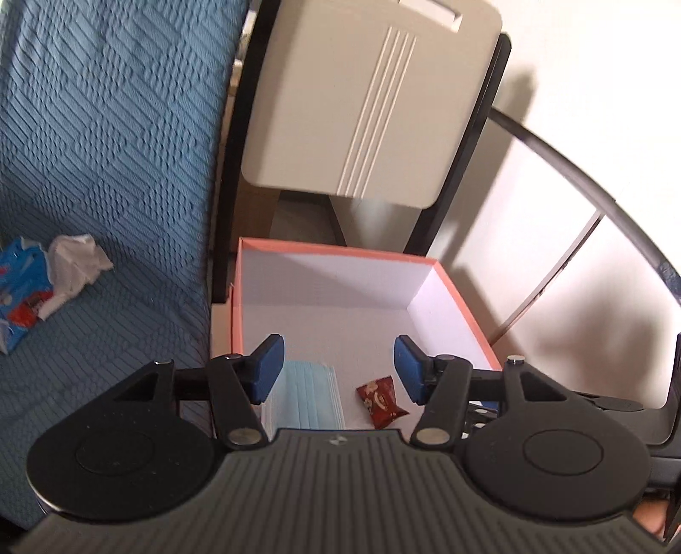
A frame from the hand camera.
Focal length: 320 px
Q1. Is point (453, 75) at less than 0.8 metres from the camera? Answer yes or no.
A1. yes

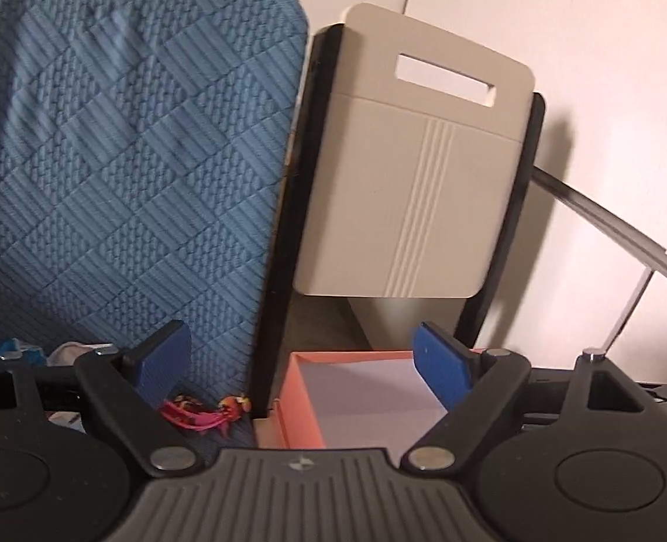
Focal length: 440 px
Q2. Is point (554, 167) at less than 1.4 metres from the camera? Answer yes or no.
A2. yes

